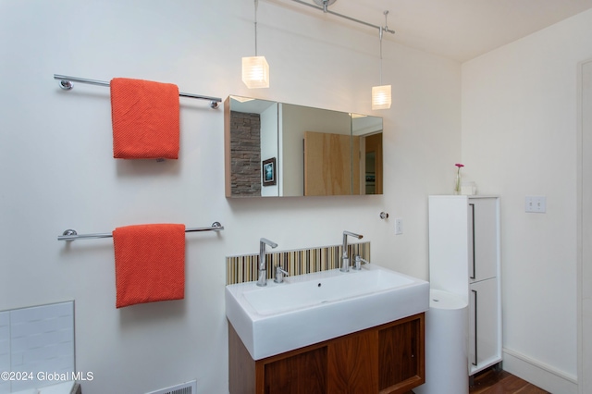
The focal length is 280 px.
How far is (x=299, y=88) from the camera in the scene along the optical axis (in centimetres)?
168

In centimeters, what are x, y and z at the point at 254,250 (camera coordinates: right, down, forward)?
(-23, 30, 155)

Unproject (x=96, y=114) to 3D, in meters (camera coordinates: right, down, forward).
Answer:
(-0.89, -0.37, 1.23)

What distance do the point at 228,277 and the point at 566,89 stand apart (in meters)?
2.42

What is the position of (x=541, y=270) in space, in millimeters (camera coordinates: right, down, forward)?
(1695, 508, 1909)

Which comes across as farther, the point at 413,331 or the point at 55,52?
the point at 413,331

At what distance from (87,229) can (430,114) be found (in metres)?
2.37

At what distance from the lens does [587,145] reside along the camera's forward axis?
168 centimetres

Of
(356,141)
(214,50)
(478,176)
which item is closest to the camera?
(214,50)

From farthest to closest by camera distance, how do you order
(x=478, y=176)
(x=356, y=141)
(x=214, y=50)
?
(x=478, y=176) > (x=356, y=141) > (x=214, y=50)

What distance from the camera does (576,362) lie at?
172 cm

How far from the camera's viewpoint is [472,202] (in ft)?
6.43

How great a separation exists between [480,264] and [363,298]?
1251 mm

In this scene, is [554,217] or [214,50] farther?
[554,217]

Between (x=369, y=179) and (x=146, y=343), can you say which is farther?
(x=369, y=179)

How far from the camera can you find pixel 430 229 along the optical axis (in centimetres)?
214

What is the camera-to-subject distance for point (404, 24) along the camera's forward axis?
183cm

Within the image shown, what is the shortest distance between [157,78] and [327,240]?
1.31 metres

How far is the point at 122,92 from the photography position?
117 centimetres

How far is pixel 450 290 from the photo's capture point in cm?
200

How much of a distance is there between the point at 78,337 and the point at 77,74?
114cm

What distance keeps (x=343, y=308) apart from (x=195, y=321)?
760mm

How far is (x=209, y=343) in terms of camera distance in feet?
4.71
